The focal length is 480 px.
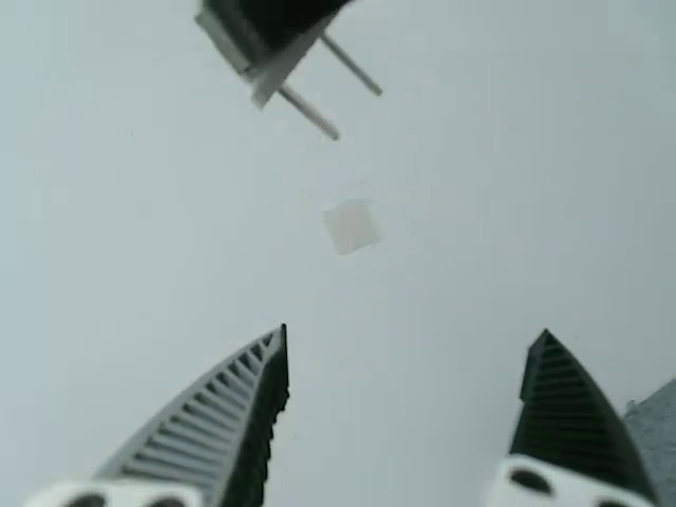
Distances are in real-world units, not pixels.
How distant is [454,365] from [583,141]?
0.321 metres

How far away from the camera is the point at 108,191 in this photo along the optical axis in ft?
1.636

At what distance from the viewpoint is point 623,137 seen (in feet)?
1.981

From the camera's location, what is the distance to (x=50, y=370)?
0.472 meters

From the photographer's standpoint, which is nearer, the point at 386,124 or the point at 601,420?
the point at 601,420

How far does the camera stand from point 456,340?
1.800 feet

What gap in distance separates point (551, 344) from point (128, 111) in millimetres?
514

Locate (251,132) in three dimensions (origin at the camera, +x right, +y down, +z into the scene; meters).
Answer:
(-0.096, -0.137, 0.533)

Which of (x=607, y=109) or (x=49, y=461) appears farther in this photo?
(x=607, y=109)

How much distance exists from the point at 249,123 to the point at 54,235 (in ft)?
0.762

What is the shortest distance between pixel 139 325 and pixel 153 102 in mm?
238

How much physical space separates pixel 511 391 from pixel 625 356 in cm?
15.4

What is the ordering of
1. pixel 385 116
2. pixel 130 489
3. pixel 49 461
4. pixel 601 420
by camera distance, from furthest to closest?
pixel 385 116 > pixel 49 461 > pixel 601 420 > pixel 130 489

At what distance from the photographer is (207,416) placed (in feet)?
0.294

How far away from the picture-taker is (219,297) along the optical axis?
1.664 feet

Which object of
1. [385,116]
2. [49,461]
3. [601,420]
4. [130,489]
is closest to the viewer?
[130,489]

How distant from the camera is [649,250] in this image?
1.986 ft

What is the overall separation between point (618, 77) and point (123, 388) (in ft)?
2.250

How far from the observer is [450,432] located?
537 millimetres

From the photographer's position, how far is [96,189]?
0.497 meters

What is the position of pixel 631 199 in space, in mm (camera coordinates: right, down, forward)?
(369, -71, 603)

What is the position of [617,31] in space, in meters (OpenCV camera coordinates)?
(0.356, -0.286, 0.608)

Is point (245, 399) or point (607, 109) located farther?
point (607, 109)
